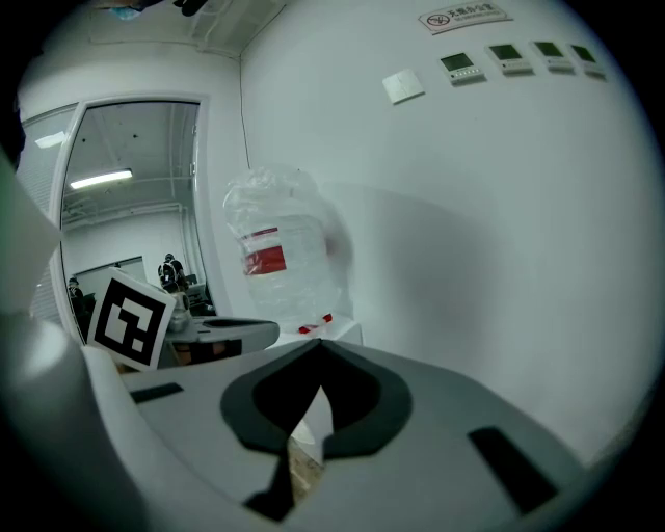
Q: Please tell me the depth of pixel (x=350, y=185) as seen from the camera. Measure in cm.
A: 36.7cm
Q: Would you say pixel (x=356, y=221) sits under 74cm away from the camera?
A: yes
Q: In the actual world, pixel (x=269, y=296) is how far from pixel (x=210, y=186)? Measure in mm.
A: 782mm
